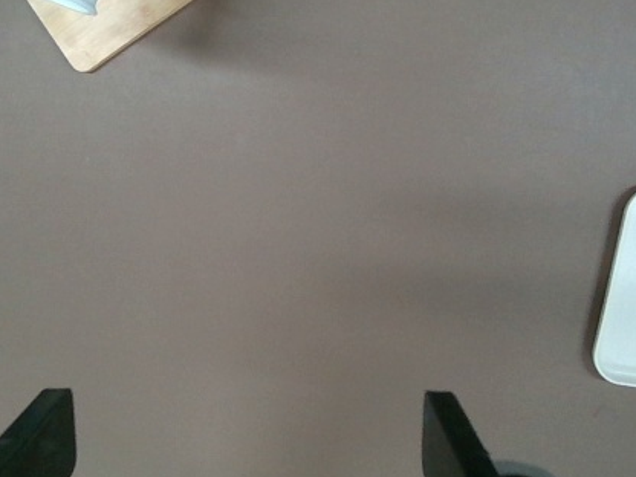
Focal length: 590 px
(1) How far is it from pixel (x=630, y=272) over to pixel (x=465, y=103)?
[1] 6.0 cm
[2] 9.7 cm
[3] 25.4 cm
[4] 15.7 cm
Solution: 3
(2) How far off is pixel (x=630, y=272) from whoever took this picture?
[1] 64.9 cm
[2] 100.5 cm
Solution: 1
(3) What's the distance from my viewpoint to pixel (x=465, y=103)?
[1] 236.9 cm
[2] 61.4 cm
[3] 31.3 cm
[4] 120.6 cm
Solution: 2
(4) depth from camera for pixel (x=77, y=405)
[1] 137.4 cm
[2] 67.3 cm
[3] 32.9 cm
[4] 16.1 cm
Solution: 2
